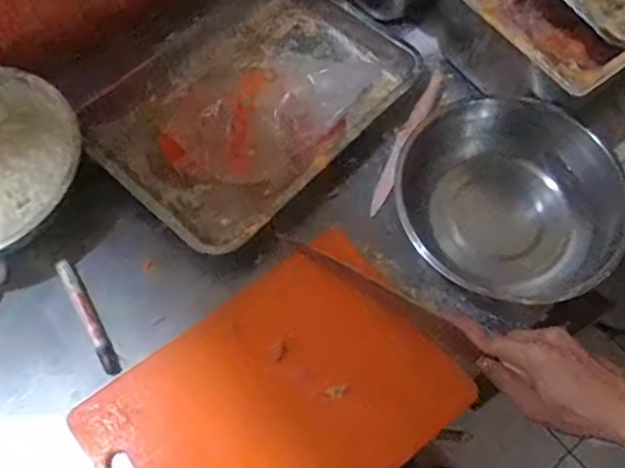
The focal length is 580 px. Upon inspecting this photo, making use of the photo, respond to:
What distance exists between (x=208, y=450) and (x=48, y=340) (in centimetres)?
21.5

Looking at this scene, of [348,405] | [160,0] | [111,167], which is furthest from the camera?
[160,0]

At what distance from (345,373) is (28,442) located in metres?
0.32

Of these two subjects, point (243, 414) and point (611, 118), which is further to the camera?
point (611, 118)

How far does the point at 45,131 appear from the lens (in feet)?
2.41

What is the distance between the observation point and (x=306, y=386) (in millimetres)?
600

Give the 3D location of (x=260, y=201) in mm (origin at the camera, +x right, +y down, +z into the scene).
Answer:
(-63, -40, 693)

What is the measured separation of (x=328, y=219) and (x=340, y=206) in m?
0.02

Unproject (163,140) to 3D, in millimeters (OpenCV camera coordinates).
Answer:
(-179, -113, 698)

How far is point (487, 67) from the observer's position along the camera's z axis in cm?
70.1

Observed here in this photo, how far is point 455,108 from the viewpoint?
0.64 meters

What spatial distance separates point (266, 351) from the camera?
2.020ft

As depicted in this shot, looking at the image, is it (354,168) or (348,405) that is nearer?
(348,405)

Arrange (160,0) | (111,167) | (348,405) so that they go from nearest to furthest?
(348,405)
(111,167)
(160,0)

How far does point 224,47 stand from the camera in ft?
2.61

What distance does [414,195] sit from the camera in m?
0.64

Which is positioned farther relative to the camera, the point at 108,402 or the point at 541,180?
the point at 541,180

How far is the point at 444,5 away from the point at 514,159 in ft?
0.67

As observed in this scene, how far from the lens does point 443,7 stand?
2.280 feet

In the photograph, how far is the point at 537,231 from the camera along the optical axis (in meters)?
0.67

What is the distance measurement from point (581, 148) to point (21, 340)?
25.93 inches

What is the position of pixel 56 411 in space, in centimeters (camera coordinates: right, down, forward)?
(-26.0, 18.2, 60.0)

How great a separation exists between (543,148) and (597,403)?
1.062ft
